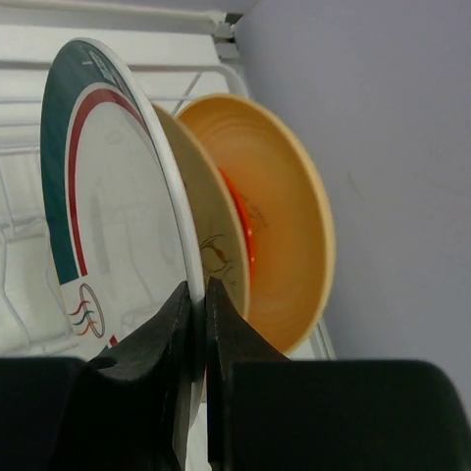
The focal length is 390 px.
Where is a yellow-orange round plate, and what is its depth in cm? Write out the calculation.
Position in the image: (247, 141)
Opposite edges: (231, 95), (311, 328)
Size in the image = sqrt((311 - 231)**2 + (328 - 95)**2) = 246 px
True size ~ 15.8 cm
Depth = focal length * true size / size in the image = 390 * 15.8 / 246 = 25.0 cm
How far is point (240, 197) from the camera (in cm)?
26.9
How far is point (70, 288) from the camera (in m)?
0.275
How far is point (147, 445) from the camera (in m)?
0.057
